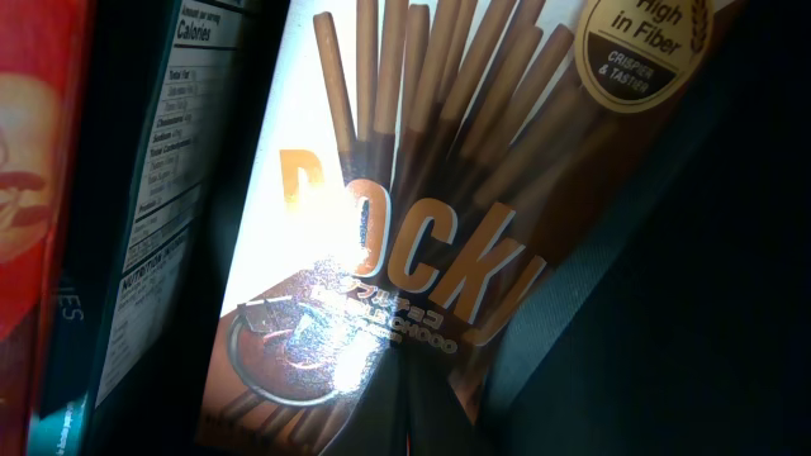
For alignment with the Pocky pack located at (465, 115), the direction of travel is right.
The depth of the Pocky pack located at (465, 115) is 7.8 centimeters.
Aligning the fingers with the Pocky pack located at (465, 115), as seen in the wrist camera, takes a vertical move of 5.8 centimeters up.
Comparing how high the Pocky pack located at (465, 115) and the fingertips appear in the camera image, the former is higher.
